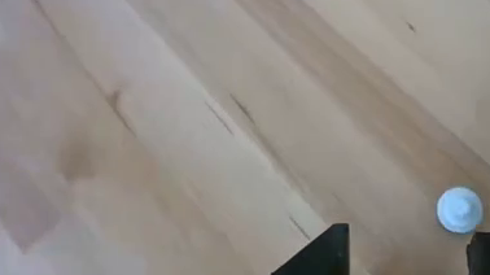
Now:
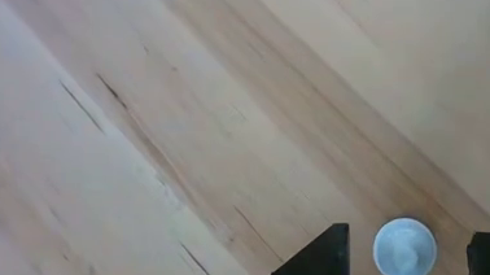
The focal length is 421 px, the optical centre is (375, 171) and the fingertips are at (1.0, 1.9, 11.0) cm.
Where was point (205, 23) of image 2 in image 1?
[306, 57]
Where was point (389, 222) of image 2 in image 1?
[448, 191]
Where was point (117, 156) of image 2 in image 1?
[244, 153]
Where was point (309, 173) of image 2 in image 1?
[384, 163]
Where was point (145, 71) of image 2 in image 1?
[265, 93]
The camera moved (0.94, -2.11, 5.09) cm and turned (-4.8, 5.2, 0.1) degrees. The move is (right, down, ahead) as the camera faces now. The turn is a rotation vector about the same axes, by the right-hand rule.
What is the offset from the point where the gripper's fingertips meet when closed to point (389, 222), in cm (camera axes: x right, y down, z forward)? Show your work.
In image 1: (448, 191)
Lens distortion: small
Corrected for the turn = (448, 191) rotated by (4.8, -5.2, -0.1) degrees = (409, 156)
Shift in y = 156 - 222 = -66 px
Pixels from centre = 156 - 171 = -15 px
Depth = (focal length × move down - pixels from centre × move ahead) / shift = (421 × (-2.11) - (-15) × 5.09) / (-66) = (-888.31 - (-76.35)) / (-66) = -811.96 / (-66) = 12.3 cm
Right of the camera = (x - centre x) × depth / focal length = (389 - 375) × 12.3 / 421 = 0.4 cm
Down from the camera = (y - centre y) × depth / focal length = (222 - 171) × 12.3 / 421 = 1.5 cm
From the fingertips = (right, down, depth) - fingertips = (0.4, 1.5, 12.3) - (1.0, 1.9, 11.0) = (-0.6, -0.4, 1.3) cm
Between the fingers? maybe
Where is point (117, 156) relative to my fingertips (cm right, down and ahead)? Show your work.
In image 1: (244, 153)
Lens distortion: small
Corrected for the turn = (244, 153) rotated by (4.8, -5.2, -0.1) degrees = (200, 116)
Shift in x = 200 - 117 = 83 px
Pixels from centre = 200 - 375 = -175 px
Depth = (focal length × move right - pixels from centre × move ahead) / shift = (421 × 0.94 - (-175) × 5.09) / 83 = (395.74 - (-890.75)) / 83 = 1286.49 / 83 = 15.5 cm
Right of the camera = (x - centre x) × depth / focal length = (117 - 375) × 15.5 / 421 = -9.5 cm
Down from the camera = (y - centre y) × depth / focal length = (156 - 171) × 15.5 / 421 = -0.6 cm
From the fingertips = (right, down, depth) - fingertips = (-9.5, -0.6, 15.5) - (1.0, 1.9, 11.0) = (-10.5, -2.5, 4.5) cm
Between the fingers? no
